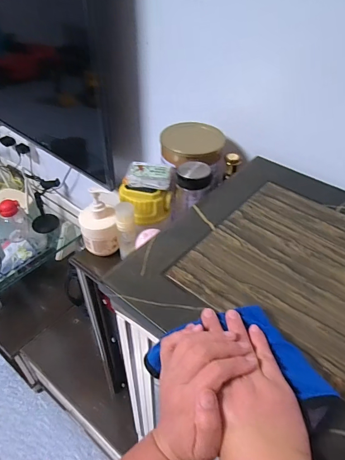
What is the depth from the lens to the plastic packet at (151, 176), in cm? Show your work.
Opposite edges: (125, 174), (171, 179)
Physical size across the view ≈ 8.9 cm
Apparent size = sqrt((171 - 125)^2 + (179 - 174)^2) = 46 px
Focal length ≈ 340 px
Depth = focal length * physical size / apparent size = 340 * 8.9 / 46 = 65.8 cm
